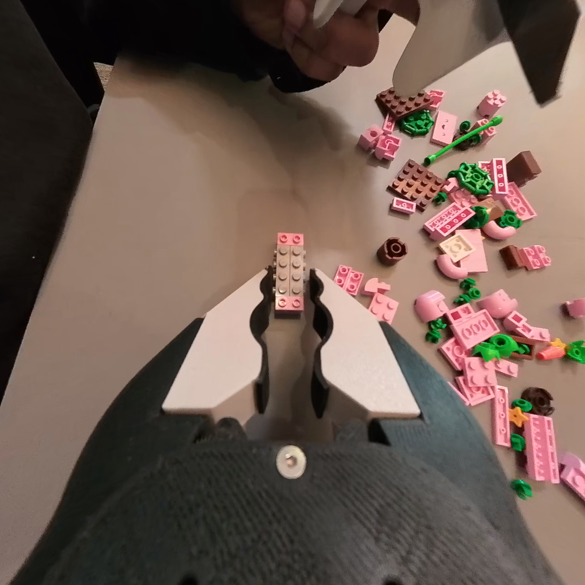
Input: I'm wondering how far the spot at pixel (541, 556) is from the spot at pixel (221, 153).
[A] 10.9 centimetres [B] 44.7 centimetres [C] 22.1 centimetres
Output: [C] 22.1 centimetres
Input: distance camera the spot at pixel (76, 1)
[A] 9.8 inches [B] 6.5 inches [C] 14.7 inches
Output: [B] 6.5 inches
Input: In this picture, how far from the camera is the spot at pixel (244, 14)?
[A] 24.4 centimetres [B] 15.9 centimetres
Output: [B] 15.9 centimetres
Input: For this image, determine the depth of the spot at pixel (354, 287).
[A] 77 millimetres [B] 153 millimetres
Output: [B] 153 millimetres
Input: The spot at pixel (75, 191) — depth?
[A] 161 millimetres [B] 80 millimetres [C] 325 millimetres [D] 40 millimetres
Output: [A] 161 millimetres
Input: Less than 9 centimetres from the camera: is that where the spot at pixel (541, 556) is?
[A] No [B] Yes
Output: [B] Yes
